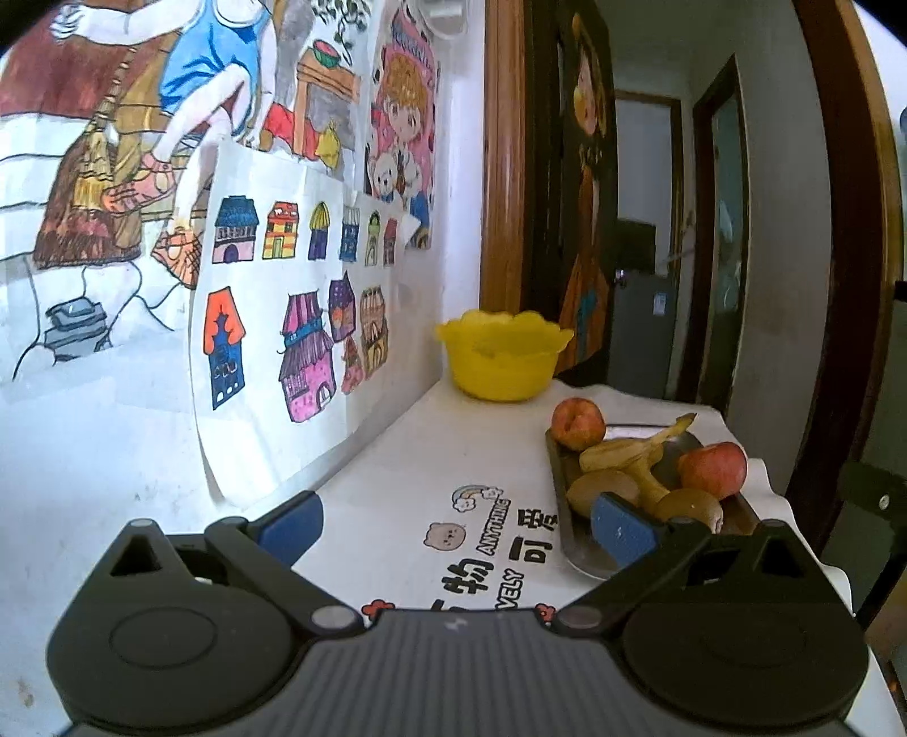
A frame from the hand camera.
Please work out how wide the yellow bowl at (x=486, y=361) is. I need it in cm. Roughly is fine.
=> 16 centimeters
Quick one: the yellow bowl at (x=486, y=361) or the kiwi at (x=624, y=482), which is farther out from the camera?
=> the yellow bowl
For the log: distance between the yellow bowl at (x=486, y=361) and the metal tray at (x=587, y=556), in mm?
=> 347 millimeters
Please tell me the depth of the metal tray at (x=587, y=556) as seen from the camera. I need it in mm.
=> 298 millimeters
